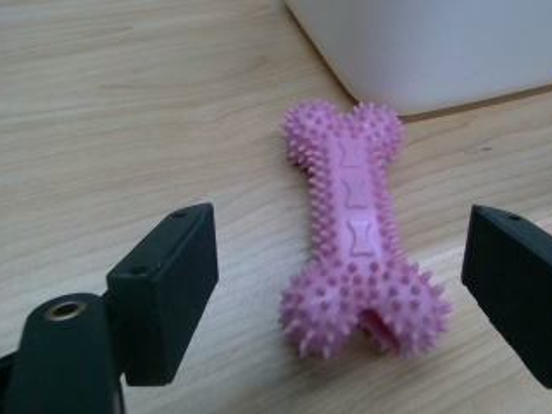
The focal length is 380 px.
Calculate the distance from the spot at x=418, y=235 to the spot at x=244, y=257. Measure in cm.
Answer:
Approximately 8.0cm.
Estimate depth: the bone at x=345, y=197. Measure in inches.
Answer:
Approximately 5.7in.
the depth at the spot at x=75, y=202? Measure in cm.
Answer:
Approximately 17.5cm.
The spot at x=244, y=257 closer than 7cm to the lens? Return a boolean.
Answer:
False
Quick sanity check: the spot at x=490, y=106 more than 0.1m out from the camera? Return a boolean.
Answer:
True
